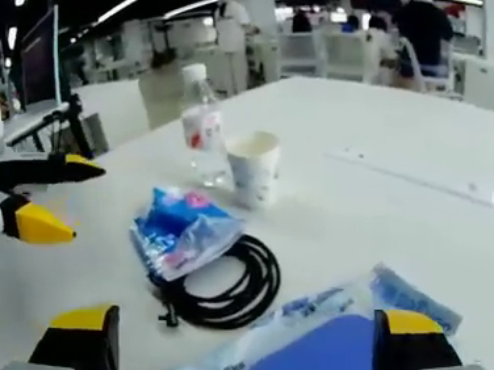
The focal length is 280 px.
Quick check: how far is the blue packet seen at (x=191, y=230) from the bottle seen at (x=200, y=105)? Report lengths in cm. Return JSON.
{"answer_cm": 18.3}
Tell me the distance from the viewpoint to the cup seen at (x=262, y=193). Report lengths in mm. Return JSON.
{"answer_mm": 338}
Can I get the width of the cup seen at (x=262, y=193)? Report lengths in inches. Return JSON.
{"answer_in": 2.1}
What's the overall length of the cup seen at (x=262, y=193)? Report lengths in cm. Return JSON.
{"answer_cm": 9.7}
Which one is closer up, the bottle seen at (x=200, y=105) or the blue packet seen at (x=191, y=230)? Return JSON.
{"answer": "blue packet"}
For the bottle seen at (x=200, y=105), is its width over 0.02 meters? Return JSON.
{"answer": true}
